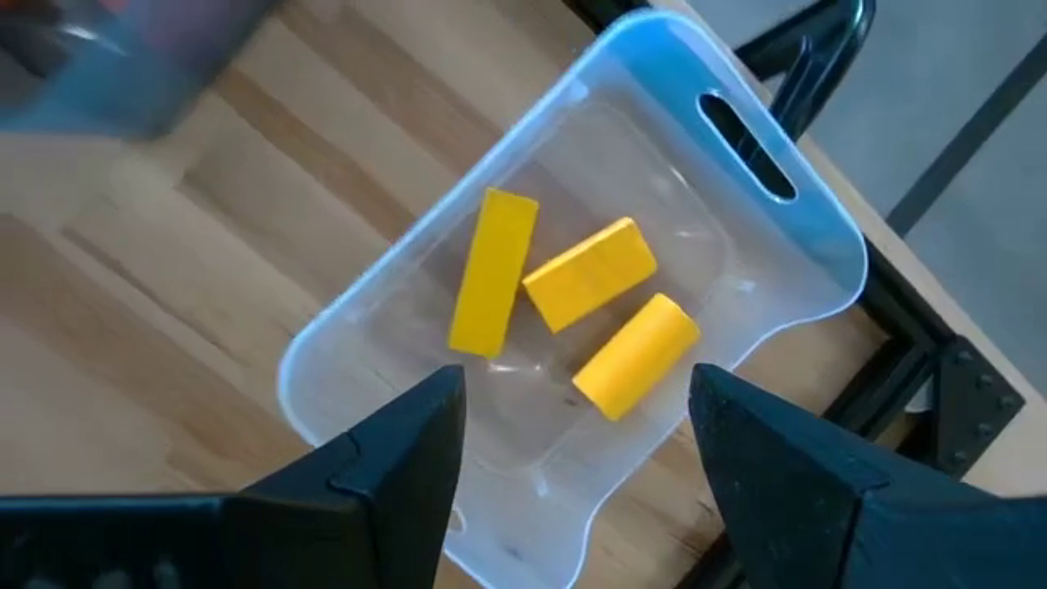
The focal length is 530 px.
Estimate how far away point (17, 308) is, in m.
0.234
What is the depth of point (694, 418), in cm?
10.4
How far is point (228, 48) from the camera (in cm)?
22.5
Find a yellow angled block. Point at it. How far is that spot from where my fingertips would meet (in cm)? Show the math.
Where the fingertips would meet: pixel (585, 385), depth ≈ 10.9 cm
Yellow angled block: pixel (507, 220), depth ≈ 24.3 cm
Forward = object depth - fingertip depth = 24.3 - 10.9 = 13.4 cm
Right of the fingertips ≈ -2.3 cm
Down from the fingertips ≈ -5.3 cm
Straight-line distance = √(forward² + right² + down²) = √(13.4² + (-2.3)² + (-5.3)²) = 14.6 cm
